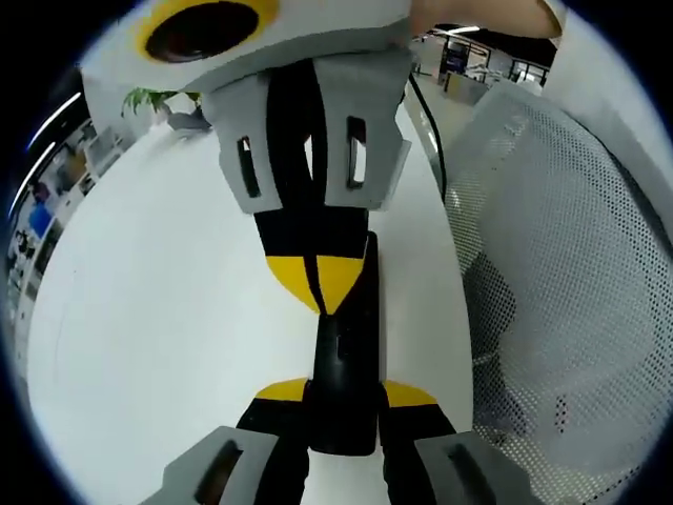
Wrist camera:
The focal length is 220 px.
Taking 70 millimeters as the threshold, is the remote control at (344, 363) beyond it from the camera?
Yes.
Which lies at a shorter distance from the camera: the point at (278, 209) or the point at (172, 383)? Answer in a sentence.
Of the point at (278, 209) and the point at (172, 383), the one in front from the camera's view is the point at (278, 209).
In terms of depth, which comes first from the camera: the point at (184, 319) or the point at (344, 360)? Answer in a sentence.
The nearer to the camera, of the point at (184, 319) and the point at (344, 360), is the point at (344, 360).
Quick check: how far is the remote control at (344, 363) from the point at (172, 383)? No need to be exact. Answer in a sentence.
Taking depth into account, the remote control at (344, 363) and the point at (172, 383) are 141 millimeters apart.
